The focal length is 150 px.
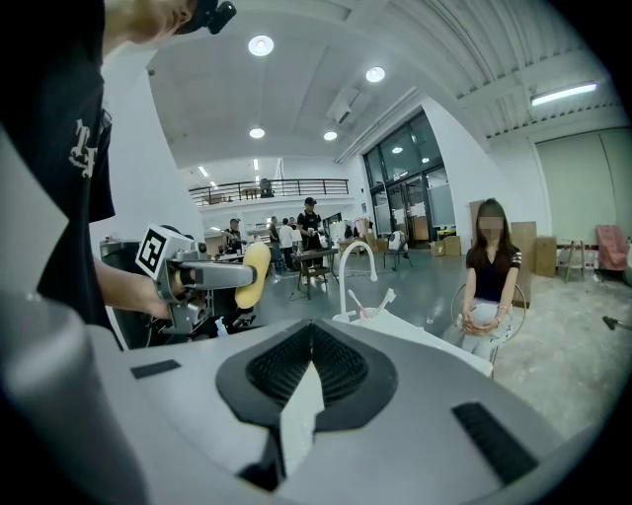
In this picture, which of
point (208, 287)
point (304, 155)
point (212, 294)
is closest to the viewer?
point (208, 287)

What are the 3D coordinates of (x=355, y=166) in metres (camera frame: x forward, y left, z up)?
(6.194, -1.811, 3.769)

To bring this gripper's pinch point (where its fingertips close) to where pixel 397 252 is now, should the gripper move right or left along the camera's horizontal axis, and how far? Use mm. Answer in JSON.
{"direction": "right", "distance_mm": 1685}

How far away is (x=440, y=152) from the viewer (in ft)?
9.607

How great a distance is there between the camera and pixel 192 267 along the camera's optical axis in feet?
0.515

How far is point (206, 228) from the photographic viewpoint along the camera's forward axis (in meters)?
5.202

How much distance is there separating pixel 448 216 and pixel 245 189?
732.4 centimetres

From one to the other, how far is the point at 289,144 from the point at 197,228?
4.825 metres

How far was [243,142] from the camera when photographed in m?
4.749

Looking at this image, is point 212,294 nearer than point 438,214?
Yes

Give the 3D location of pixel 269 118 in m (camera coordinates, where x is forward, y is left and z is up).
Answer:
(4.241, 1.668, 4.684)

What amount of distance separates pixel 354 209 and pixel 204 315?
23.022ft

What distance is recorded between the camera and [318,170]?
20.970 feet

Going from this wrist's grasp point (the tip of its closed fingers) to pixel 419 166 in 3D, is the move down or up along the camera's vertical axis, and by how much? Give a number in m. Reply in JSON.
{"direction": "up", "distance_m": 2.757}

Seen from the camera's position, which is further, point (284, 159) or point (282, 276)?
point (284, 159)

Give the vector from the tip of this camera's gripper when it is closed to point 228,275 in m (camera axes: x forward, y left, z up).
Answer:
(0.058, 0.098, 0.020)

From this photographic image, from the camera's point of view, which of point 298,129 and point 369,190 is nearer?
point 298,129

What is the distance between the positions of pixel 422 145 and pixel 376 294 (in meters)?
5.021

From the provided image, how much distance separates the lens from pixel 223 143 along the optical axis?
4493mm

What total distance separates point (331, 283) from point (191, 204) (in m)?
3.811

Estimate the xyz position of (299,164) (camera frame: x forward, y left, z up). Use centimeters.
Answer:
(614.3, 70.2, 378.3)

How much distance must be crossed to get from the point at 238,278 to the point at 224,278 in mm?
17

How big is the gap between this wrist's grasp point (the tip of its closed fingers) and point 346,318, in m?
0.415

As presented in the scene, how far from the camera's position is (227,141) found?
4.497 metres

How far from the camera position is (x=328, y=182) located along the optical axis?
6.506 m

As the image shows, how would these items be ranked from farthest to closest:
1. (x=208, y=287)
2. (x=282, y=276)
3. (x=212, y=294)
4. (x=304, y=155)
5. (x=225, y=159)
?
(x=304, y=155), (x=225, y=159), (x=282, y=276), (x=212, y=294), (x=208, y=287)

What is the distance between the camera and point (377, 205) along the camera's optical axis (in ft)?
19.489
